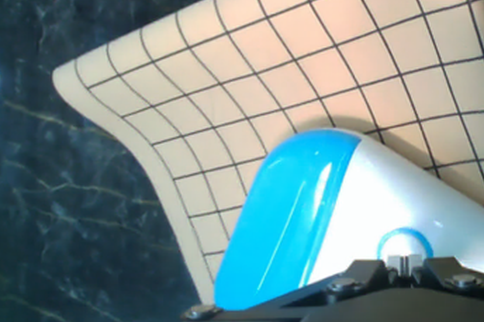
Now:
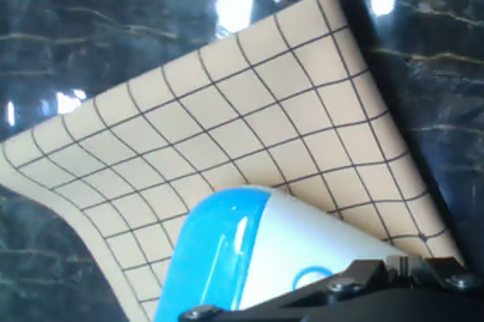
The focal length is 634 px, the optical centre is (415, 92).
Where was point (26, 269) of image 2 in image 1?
[89, 207]
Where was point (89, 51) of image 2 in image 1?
out of view
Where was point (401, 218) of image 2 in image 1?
out of view
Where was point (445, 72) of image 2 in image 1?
out of view
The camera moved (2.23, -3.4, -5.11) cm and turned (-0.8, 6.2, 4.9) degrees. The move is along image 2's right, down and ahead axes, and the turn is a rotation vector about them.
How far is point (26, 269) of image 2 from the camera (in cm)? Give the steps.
Match in image 1: (89, 207)
Lens distortion: small
Corrected for the turn = (89, 207) rotated by (0.8, -6.2, -4.9) degrees = (10, 237)
Disparity in y = 237 - 269 = -32 px
Pixels from centre = 237 - 92 = 145 px
Depth = (focal length × move down - pixels from centre × move ahead) / disparity = (634 × (-3.4) - 145 × (-5.11)) / (-32) = (-2155.6 - (-740.95)) / (-32) = -1414.65 / (-32) = 44.2 cm
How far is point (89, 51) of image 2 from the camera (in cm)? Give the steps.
Match in image 1: out of view, so can't triangulate
Depth ≈ 37.0 cm
